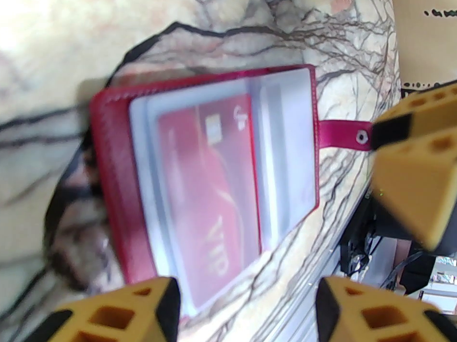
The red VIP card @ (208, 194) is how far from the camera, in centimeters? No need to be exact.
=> 13
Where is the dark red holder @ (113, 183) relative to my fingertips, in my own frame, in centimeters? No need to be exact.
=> left: 4, then up: 3, then forward: 2
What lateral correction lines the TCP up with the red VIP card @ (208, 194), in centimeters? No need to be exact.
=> left: 1
